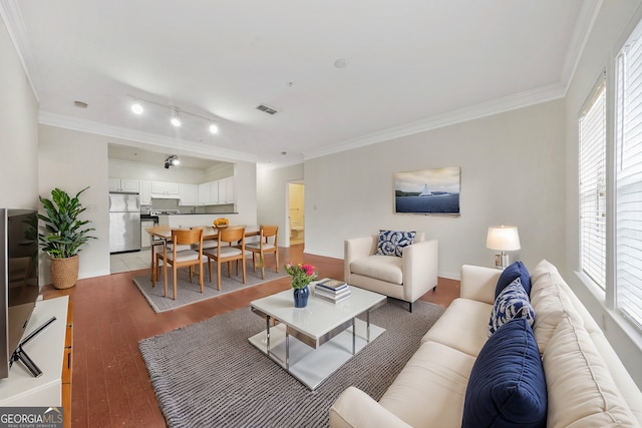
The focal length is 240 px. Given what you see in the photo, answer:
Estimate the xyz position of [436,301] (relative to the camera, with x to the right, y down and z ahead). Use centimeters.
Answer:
(140, 105, 292)

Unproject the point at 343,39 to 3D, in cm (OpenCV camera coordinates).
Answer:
(20, -151, 209)

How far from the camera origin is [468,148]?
3525mm

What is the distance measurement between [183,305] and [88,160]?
3.01 metres

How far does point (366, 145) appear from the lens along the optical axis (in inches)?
186

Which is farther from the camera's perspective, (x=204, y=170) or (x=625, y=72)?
(x=204, y=170)

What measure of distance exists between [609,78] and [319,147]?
4431 millimetres

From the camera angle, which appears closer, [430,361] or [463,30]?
[430,361]

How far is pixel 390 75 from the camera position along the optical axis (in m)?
2.64

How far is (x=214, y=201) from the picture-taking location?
7.05 meters

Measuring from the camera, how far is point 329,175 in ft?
17.8

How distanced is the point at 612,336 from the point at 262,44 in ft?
10.6

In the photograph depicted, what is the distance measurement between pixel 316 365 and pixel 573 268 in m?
2.78

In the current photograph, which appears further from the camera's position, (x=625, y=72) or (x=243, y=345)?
(x=243, y=345)

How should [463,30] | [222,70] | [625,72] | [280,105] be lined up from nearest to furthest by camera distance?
[625,72], [463,30], [222,70], [280,105]

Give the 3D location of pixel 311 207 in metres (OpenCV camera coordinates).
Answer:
(-0.23, -0.15, 5.90)

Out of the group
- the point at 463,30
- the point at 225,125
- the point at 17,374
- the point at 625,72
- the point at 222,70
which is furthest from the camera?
the point at 225,125

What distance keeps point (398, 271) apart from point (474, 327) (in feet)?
3.75

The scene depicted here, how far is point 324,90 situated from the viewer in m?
2.96

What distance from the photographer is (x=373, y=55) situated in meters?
2.30

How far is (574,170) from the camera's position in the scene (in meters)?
2.49

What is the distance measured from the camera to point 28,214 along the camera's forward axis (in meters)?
1.47

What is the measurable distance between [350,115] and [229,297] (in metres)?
3.10
